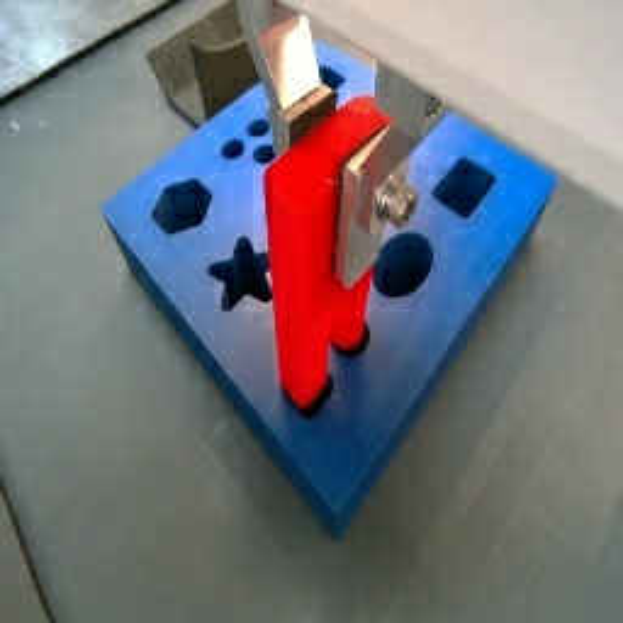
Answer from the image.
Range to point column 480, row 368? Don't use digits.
Two hundred fifty-six millimetres
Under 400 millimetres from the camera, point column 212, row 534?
Yep
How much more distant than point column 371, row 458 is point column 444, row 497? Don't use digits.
Thirty-seven millimetres
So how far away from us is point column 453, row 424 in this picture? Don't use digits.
Two hundred forty millimetres
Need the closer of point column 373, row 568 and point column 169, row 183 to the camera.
Point column 373, row 568
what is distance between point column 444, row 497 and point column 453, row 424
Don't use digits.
Thirty-six millimetres
